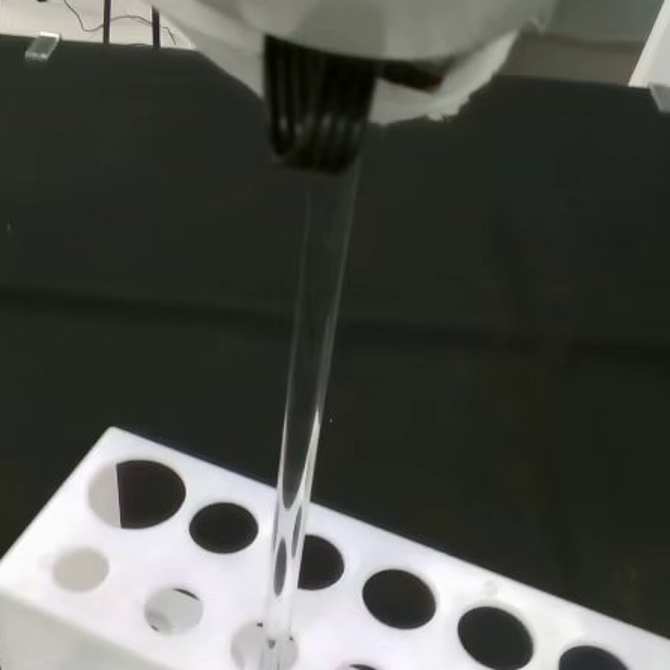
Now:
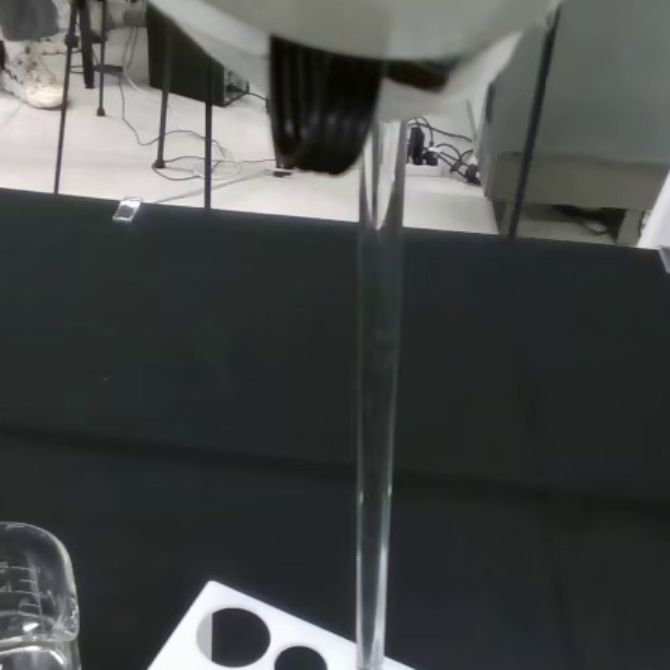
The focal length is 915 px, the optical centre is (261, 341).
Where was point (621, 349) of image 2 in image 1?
[609, 189]
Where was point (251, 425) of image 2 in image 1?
[183, 275]
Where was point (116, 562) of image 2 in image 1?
[14, 427]
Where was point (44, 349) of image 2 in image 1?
out of view
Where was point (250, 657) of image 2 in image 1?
[158, 516]
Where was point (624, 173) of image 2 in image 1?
[596, 53]
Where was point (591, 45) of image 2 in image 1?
out of view
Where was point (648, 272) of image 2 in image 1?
[639, 111]
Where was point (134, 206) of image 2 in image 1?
[52, 43]
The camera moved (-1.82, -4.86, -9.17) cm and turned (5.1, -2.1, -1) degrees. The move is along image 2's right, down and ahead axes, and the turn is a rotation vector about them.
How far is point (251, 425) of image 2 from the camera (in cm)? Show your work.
In image 1: (183, 275)
Lens distortion: small
Without the rotation = (183, 275) rotated by (-5.1, 2.1, 1) degrees = (217, 356)
Shift in y = 356 − 425 = -69 px
Pixels from centre = 356 − 341 = 15 px
Depth = (focal length × move down − pixels from centre × move ahead) ÷ shift = (915 × (-4.86) − 15 × (-9.17)) ÷ (-69) = (-4446.9 − (-137.55)) ÷ (-69) = -4309.35 ÷ (-69) = 62.5 cm
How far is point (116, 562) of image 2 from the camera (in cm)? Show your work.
In image 1: (14, 427)
Lens distortion: small
Without the rotation = (14, 427) rotated by (-5.1, 2.1, 1) degrees = (45, 505)
Shift in x = 45 − 116 = -71 px
Pixels from centre = 45 − 261 = -216 px
Depth = (focal length × move right − pixels from centre × move ahead) ÷ shift = (915 × (-1.82) − (-216) × (-9.17)) ÷ (-71) = (-1665.3 − 1980.72) ÷ (-71) = -3646.02 ÷ (-71) = 51.4 cm
